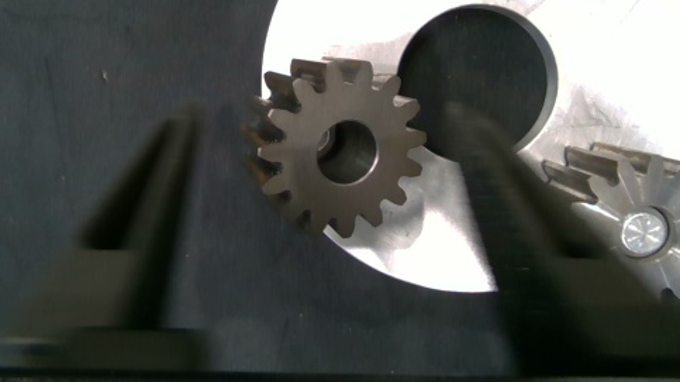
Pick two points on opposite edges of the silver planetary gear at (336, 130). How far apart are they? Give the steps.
Physical size ≈ 4.4 cm
Edge pixels: (324, 227), (346, 59)
Apparent size = √((346 - 324)² + (227 - 59)²) = 169 px
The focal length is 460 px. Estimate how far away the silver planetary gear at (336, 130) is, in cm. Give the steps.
Depth = focal length × physical size / apparent size = 460 × 4.4 / 169 = 12.0 cm
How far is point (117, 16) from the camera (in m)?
0.158
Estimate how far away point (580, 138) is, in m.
0.145
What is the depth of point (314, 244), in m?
0.162
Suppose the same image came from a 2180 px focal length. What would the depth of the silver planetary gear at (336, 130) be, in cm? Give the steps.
Depth = focal length × physical size / apparent size = 2180 × 4.4 / 169 = 56.8 cm
